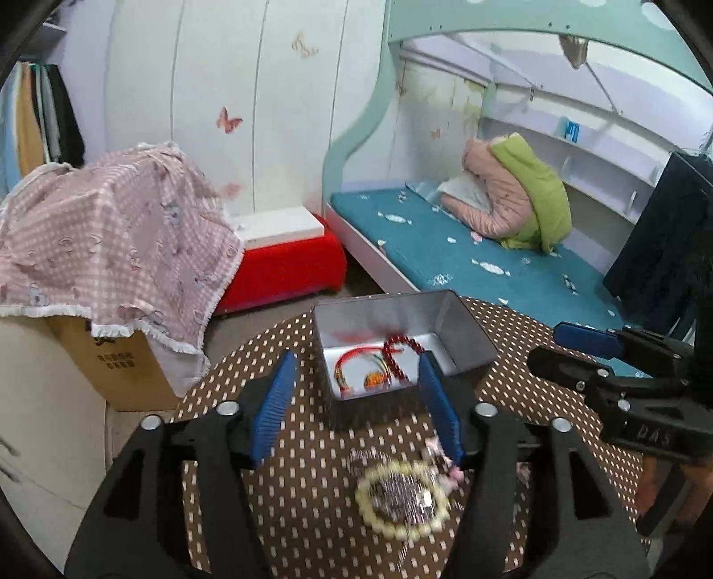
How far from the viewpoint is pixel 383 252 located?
1.059 meters

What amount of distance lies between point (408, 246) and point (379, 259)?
128mm

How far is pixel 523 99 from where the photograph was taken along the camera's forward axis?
124.2 cm

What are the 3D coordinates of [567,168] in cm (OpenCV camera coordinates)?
(120.3, -67.3, 110.3)

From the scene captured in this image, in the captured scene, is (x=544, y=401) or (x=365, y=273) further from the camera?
(x=365, y=273)

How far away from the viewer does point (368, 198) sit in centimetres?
144.7

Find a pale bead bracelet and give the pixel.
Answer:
[401,501]

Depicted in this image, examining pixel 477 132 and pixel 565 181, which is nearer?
pixel 565 181

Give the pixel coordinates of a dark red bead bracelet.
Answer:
(403, 352)

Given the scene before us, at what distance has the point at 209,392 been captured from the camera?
21.7 centimetres

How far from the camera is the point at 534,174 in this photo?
3.449 ft

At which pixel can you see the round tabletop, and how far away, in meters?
[285, 512], 0.145 meters

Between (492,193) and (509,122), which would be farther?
(509,122)

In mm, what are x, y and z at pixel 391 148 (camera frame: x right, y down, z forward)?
(203, -808, 1456)

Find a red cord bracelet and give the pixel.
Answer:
(356, 363)

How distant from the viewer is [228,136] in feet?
3.388

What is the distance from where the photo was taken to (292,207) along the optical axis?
1.390 m

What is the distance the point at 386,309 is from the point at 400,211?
1180 mm

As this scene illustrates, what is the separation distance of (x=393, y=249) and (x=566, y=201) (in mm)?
985

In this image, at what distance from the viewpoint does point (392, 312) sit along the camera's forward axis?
0.265 m

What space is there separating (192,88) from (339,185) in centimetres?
94.6

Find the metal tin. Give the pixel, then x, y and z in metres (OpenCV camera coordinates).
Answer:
(463, 325), at (0.105, 0.038, 0.253)
